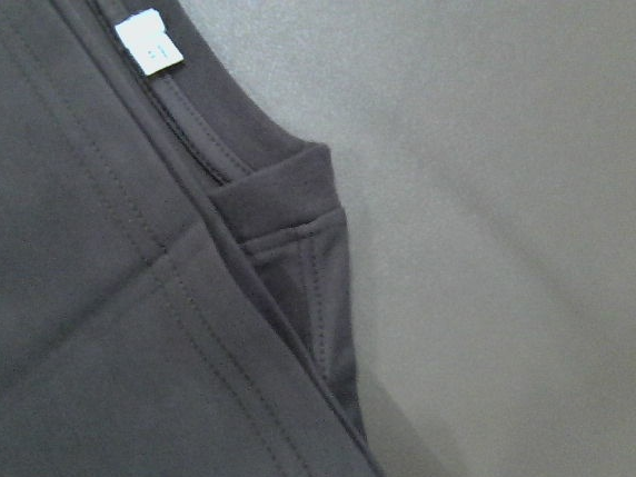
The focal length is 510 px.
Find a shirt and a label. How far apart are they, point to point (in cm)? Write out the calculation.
Shirt: pixel (58, 334), depth ≈ 14.4 cm
Label: pixel (150, 42), depth ≈ 14.9 cm
Offset across the image ≈ 8.7 cm
Depth offset = 14.9 − 14.4 = 0.5 cm
Distance = √(offset across the image² + depth offset²) = √(8.7² + 0.5²) = 8.7 cm
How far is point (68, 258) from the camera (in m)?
0.145
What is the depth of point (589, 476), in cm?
13.9
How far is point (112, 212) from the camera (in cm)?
14.6
